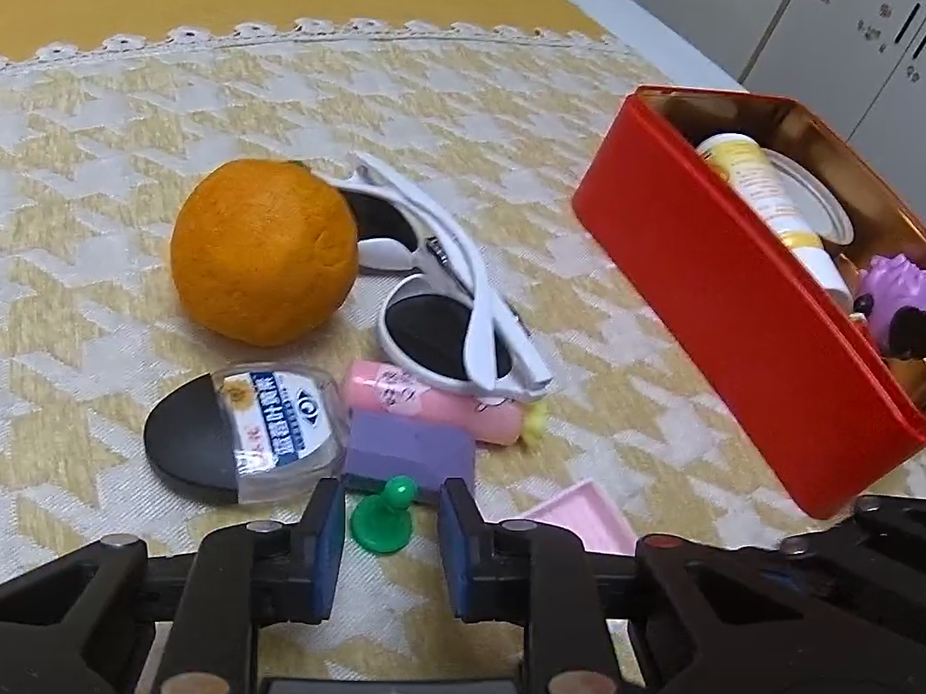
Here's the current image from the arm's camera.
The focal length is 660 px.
[request] If a pan meant to centre the orange located at (x=262, y=236) went the right way but far too far, which edge of the view would the orange located at (x=262, y=236) drift toward, right or left? Format: JSON
[reply] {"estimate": "right"}
[request] To find the red tin box located at (x=835, y=416) in a copy of this photo flipped top-to-bottom, should you look on the right or left? Format: JSON
[reply] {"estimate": "right"}
[request] Cropping away the upper part of the picture bit by bit, which of the orange located at (x=262, y=236) or the toy is the last to remain? Format: JSON
[reply] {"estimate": "the toy"}
[request] In standard image coordinates, where y grows downward, which of the orange located at (x=262, y=236) or the toy has the larger y value? Format: JSON
[reply] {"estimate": "the toy"}
